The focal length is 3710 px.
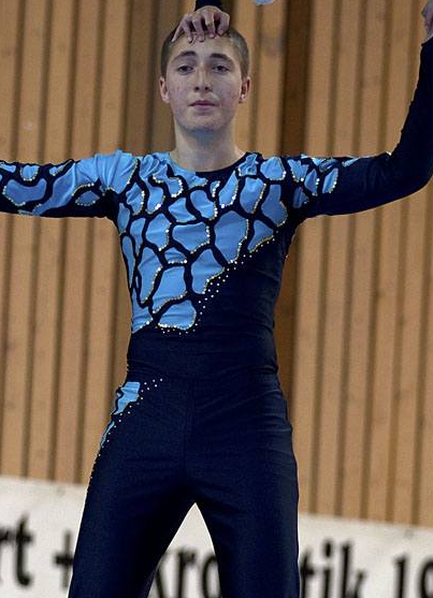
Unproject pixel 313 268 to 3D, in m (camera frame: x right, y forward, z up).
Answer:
(0.47, 18.00, 0.15)

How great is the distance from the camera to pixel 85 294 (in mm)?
17420

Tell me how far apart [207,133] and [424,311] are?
10284 mm

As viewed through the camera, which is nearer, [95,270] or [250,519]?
[250,519]

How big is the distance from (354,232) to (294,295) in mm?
457

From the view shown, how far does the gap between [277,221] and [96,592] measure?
91 cm

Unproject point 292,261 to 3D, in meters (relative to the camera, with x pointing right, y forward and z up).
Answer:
(0.37, 18.07, 0.18)

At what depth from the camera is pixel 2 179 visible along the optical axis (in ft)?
26.7

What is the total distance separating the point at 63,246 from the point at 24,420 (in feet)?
2.89

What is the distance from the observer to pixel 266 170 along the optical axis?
8.07m

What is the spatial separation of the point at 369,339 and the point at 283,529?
10348mm

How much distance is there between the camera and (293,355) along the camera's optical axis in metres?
17.9

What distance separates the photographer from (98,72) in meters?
17.7

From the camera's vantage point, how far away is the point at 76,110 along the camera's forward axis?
17519mm

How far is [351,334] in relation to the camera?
18.0 m

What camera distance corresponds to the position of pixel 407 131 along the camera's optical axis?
26.1ft

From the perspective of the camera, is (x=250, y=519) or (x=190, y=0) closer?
(x=250, y=519)

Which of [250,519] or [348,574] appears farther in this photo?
[348,574]

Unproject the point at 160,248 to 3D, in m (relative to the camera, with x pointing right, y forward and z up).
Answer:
(-0.12, 7.99, 0.11)

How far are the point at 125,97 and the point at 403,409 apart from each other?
6.74 feet

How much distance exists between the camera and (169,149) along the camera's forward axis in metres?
18.0
